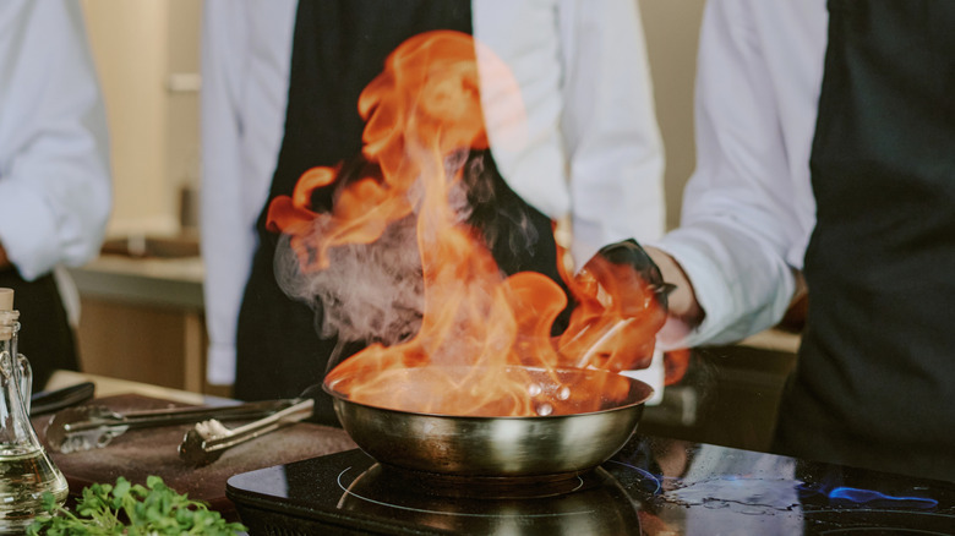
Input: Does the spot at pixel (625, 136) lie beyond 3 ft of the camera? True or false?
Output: true
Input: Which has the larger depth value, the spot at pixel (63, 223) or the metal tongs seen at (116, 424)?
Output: the spot at pixel (63, 223)
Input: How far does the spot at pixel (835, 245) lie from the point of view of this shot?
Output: about 4.8 ft
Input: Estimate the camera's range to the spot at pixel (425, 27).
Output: about 6.0 ft
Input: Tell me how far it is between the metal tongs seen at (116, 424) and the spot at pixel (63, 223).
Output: about 2.3 ft
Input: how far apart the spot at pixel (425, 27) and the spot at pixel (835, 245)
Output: about 2.1 ft
